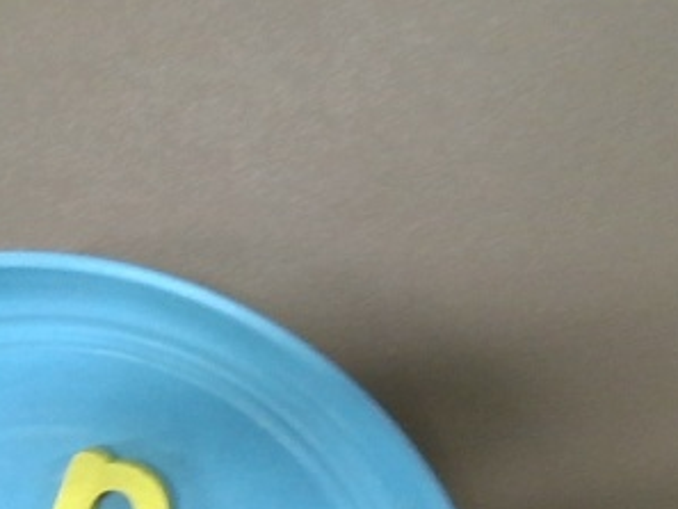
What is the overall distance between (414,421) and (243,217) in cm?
5.8

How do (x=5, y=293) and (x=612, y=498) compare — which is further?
(x=612, y=498)

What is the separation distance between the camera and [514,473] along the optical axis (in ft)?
0.653

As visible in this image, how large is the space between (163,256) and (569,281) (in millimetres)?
88

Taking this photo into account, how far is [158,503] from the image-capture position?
0.184 metres

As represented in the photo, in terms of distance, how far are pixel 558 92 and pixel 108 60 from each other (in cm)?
9.6

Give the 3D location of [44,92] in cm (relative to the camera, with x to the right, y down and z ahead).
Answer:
(-6.4, -3.5, 19.2)

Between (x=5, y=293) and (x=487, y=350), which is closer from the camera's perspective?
(x=5, y=293)

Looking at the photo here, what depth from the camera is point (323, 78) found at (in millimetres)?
197

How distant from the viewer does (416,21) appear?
0.198 metres

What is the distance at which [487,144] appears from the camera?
0.199 meters

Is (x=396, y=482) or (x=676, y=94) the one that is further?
(x=676, y=94)

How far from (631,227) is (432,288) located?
4.4cm

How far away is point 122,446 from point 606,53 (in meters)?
0.132

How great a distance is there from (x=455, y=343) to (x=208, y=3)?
3.56 inches

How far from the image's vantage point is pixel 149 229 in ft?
0.634

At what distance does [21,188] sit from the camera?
19.1 cm

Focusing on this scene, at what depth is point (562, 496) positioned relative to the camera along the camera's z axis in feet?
0.655

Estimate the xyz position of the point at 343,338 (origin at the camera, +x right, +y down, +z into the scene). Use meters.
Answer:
(0.001, 0.019, 0.196)

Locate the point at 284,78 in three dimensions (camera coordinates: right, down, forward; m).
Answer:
(-0.012, -0.037, 0.196)

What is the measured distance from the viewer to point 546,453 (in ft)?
0.655
